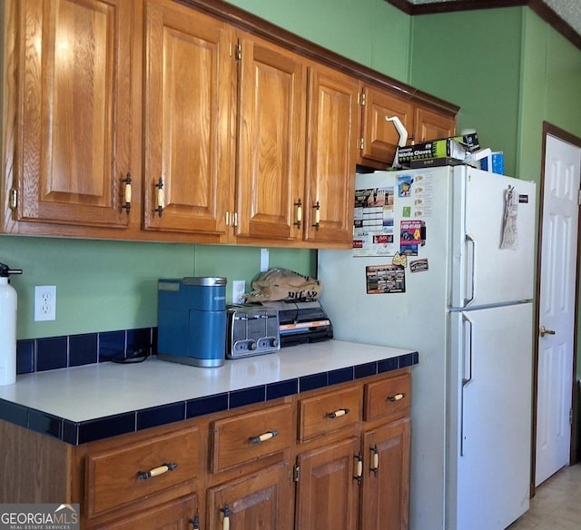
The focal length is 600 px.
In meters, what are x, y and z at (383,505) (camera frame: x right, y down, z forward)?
(0.38, 0.98, 2.42)

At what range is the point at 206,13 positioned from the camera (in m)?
2.06

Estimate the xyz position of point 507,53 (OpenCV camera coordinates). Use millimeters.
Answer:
(1218, -1183, 3338)

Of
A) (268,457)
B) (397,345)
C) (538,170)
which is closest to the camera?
(268,457)

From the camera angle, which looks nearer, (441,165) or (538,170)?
(441,165)

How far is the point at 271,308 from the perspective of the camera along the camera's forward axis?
2.54m

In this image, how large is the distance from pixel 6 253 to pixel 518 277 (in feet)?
7.63

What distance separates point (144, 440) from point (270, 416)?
49 cm

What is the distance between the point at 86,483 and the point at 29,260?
2.72 ft

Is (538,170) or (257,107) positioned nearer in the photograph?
(257,107)

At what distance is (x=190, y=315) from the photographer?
6.97ft

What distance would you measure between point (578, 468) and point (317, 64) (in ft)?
10.4

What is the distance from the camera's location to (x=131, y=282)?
2.23 m

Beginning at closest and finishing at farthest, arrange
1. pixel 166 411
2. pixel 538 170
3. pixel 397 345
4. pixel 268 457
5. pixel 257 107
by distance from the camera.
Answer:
pixel 166 411, pixel 268 457, pixel 257 107, pixel 397 345, pixel 538 170

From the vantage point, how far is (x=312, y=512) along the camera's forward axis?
6.83 feet

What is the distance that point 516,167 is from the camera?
10.7ft

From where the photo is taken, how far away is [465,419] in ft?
8.36

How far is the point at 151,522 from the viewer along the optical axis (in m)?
1.54

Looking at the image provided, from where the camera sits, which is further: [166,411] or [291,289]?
[291,289]

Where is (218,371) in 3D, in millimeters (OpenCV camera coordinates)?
(-245, 362, 2023)

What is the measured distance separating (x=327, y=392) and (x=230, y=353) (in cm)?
40

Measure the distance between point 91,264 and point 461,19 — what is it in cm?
261

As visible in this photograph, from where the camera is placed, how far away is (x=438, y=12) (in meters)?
3.54
